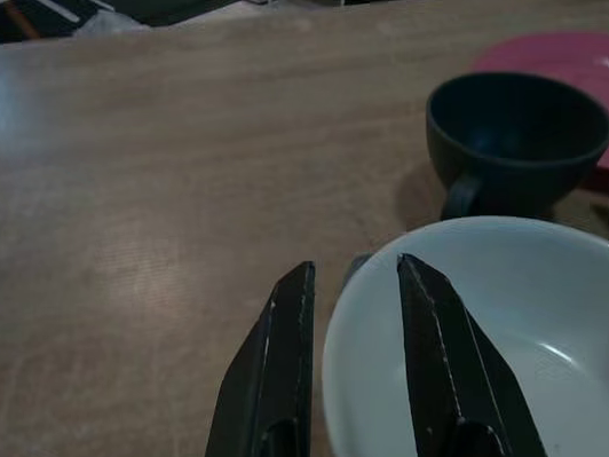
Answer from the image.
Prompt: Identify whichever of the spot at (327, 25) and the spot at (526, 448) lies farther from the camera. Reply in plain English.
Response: That's the spot at (327, 25).

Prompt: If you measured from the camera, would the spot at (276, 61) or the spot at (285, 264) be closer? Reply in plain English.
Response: Should be the spot at (285, 264).

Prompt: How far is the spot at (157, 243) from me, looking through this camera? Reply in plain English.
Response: 10.7 inches from the camera.

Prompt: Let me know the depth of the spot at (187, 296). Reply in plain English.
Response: I'd say 9.6 inches.

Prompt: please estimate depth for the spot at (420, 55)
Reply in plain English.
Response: It's about 16.9 inches away.

